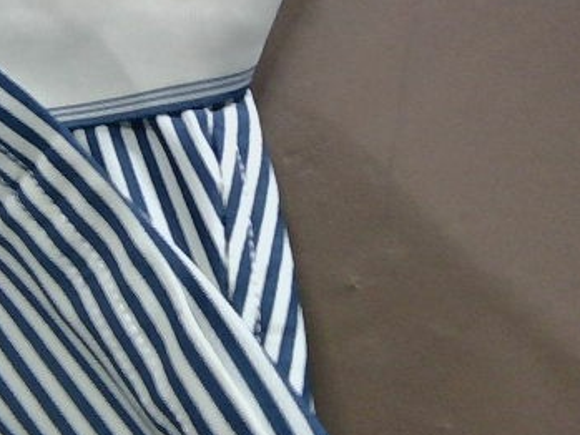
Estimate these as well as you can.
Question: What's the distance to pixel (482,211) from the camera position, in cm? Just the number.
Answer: 20.1

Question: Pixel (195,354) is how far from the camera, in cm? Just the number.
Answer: 17.3

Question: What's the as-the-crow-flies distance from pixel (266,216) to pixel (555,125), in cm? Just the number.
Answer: 7.6

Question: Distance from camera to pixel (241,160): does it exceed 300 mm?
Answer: No

